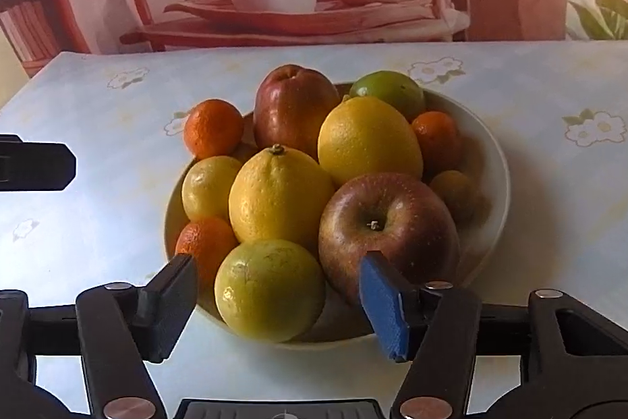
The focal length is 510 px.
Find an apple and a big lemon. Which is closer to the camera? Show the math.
Apple: pixel (390, 213), depth: about 20.9 cm
Big lemon: pixel (363, 137), depth: about 25.8 cm
Comparison: 20.9 < 25.8
Closer to the camera: apple
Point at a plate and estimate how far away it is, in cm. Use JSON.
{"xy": [341, 322], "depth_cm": 23.0}
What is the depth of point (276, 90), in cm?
30.8
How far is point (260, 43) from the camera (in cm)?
62.9
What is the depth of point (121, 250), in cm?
32.4
